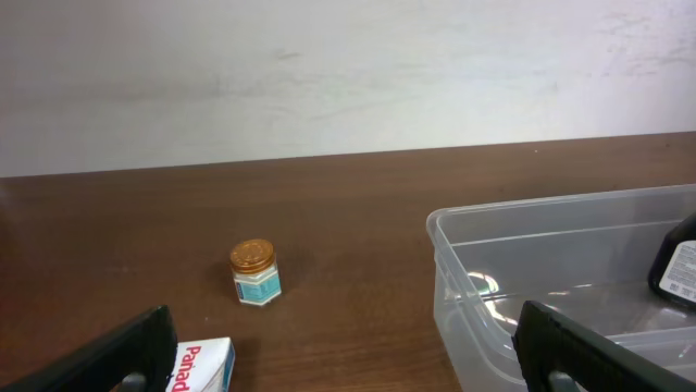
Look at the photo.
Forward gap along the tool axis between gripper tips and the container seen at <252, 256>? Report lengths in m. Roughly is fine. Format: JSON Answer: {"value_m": 0.18}
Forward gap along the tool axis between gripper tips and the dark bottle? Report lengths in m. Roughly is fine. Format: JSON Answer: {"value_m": 0.17}
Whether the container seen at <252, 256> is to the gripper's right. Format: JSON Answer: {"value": false}
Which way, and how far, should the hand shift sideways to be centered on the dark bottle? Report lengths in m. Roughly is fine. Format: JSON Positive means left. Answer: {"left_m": -0.27}
